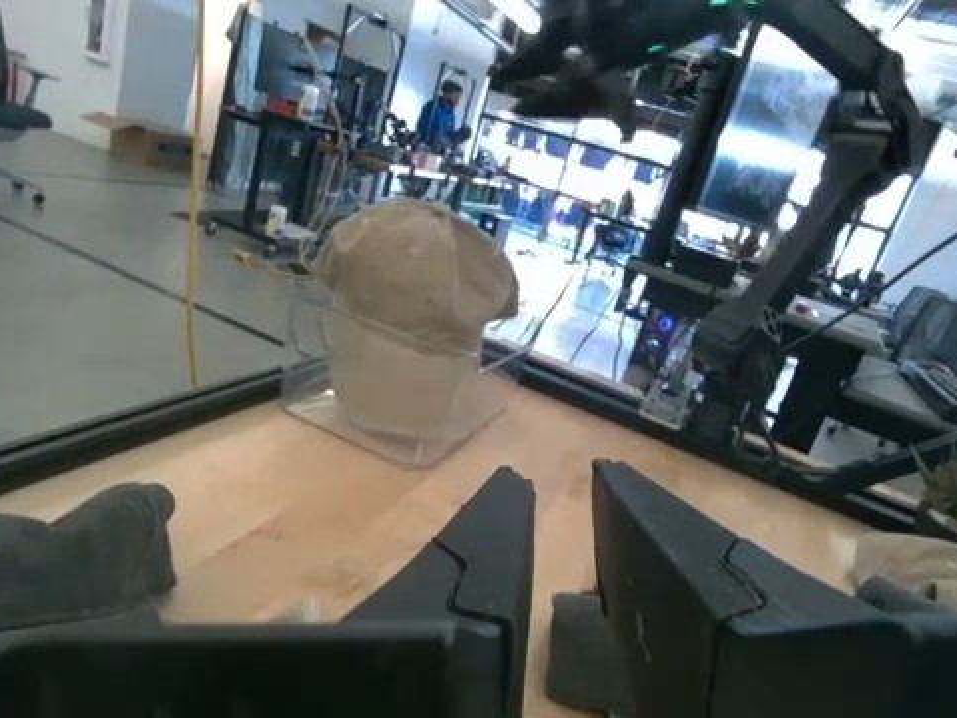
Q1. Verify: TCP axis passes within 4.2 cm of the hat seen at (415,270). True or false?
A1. false

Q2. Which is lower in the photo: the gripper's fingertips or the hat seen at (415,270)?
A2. In the photo, the gripper's fingertips appear lower than the hat seen at (415,270).

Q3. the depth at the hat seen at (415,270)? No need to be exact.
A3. 54 cm from the camera.

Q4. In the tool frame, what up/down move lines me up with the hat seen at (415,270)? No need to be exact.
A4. It's 5 cm down in the gripper's frame.

